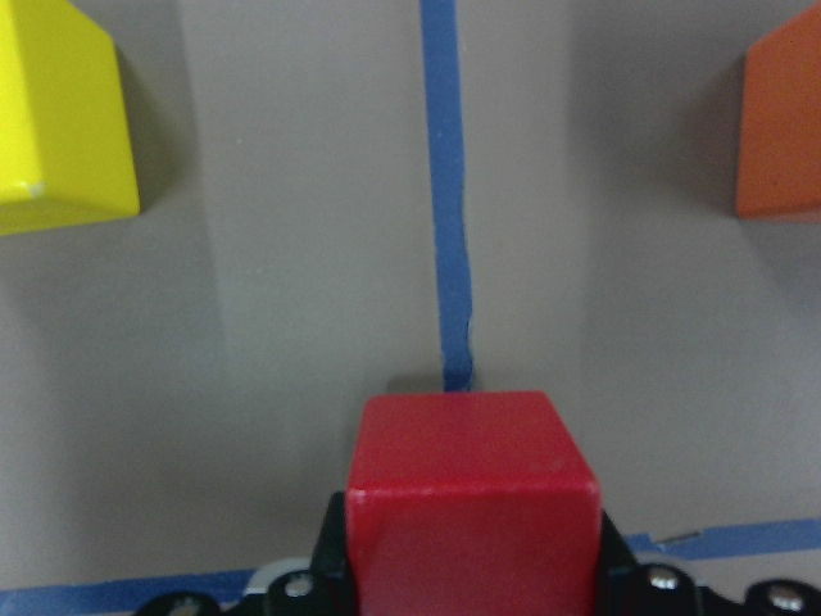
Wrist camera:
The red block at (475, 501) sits 5 cm from the gripper's fingertips.
